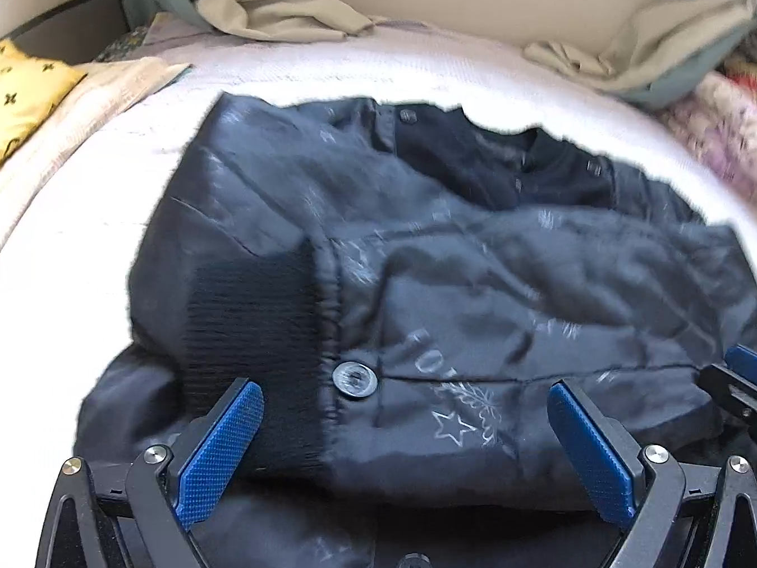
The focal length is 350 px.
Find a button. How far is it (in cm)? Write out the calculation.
Position in the image: (354, 379)
Edges: (336, 367), (373, 392)
Apparent span = sqrt((373 - 336)^2 + (392 - 367)^2) = 45 px
Real span ≈ 1.6 cm
Distance = focal length * real span / apparent span = 350 * 1.6 / 45 = 12.4 cm
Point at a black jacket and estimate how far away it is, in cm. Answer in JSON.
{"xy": [411, 243], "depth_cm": 16.0}
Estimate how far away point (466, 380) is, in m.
0.124
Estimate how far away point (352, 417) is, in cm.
11.4
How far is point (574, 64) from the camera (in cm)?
59.6
